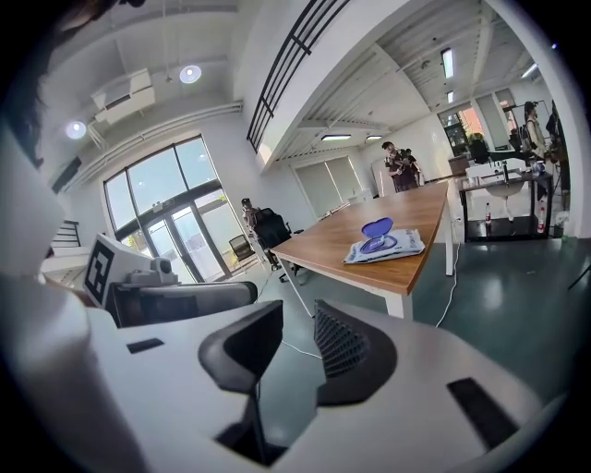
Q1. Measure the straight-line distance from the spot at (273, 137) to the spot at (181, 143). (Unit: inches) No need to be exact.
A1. Roughly 130 inches.

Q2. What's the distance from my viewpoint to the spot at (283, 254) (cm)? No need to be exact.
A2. Somewhere near 89 centimetres.

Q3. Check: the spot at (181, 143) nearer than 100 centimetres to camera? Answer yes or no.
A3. no

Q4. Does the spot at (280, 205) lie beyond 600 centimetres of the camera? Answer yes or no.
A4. no

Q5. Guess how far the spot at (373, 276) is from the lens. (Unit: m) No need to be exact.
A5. Roughly 0.31 metres.

